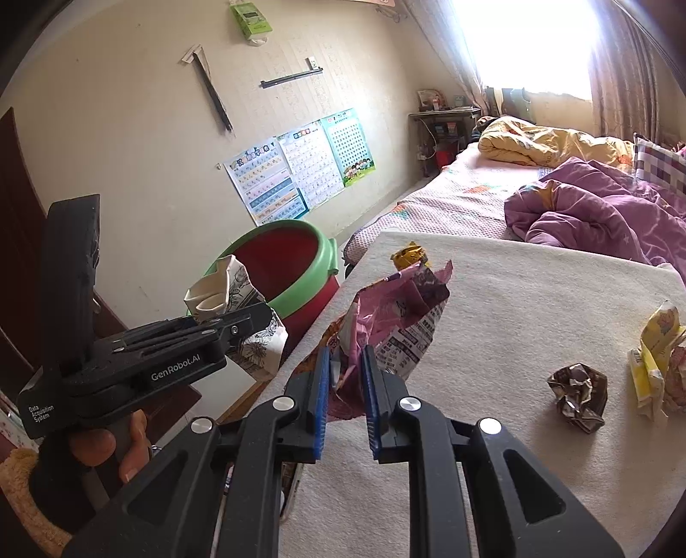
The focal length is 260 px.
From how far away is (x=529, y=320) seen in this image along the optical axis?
215 millimetres

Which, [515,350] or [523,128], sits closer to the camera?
[515,350]

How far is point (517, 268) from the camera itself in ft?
0.880

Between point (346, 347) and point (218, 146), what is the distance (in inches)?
59.00

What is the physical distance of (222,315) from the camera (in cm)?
14.8

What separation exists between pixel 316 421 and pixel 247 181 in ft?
5.115

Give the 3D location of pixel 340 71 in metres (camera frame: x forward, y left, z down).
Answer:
(1.501, 0.024, -1.654)

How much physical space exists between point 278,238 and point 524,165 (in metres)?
1.535

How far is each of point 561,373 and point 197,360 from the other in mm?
237

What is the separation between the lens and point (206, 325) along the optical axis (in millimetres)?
128

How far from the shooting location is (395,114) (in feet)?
6.635

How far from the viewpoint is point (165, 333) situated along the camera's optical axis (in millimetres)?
157

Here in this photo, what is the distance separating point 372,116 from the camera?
185.7 centimetres

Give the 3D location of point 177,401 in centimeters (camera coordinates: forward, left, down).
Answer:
(122.4, 97.6, 65.9)

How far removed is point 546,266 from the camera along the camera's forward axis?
25.2 cm

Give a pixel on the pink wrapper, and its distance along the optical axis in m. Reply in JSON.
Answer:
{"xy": [395, 309], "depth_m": 0.141}

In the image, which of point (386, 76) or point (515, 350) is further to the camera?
point (386, 76)

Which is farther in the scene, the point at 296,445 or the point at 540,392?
the point at 540,392
